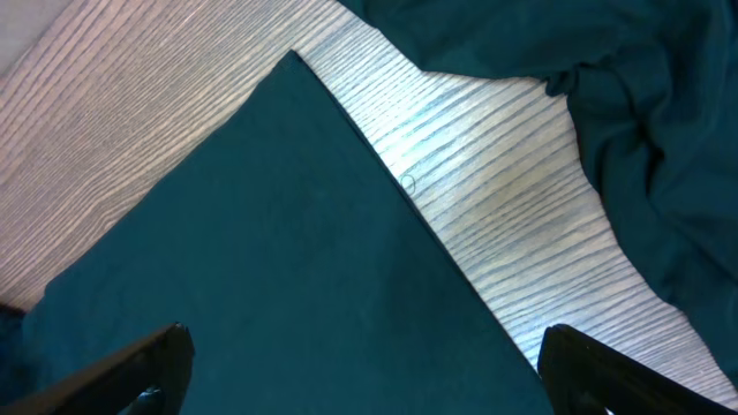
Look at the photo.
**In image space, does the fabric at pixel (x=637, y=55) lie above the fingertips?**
Yes.

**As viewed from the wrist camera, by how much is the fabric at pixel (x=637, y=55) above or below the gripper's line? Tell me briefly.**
A correction of 0.061 metres up.

